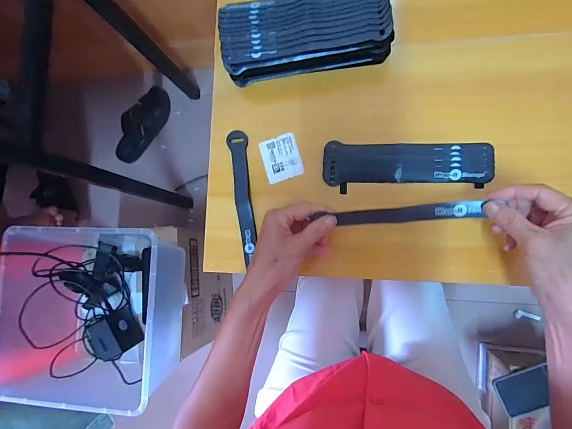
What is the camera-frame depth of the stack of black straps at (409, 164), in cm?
38.5
